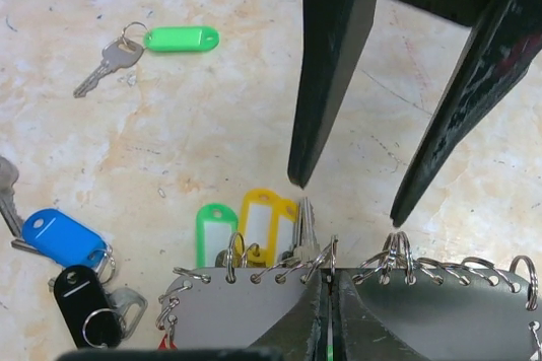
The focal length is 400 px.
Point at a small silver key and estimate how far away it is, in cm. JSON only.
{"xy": [14, 221], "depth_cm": 21.2}
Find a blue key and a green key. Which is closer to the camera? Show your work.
Blue key: pixel (62, 238), depth ≈ 20.5 cm
Green key: pixel (163, 39), depth ≈ 25.8 cm
Depths: 20.5 < 25.8
Answer: blue key
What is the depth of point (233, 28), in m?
0.268
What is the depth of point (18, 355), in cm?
18.8
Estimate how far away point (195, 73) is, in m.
0.253
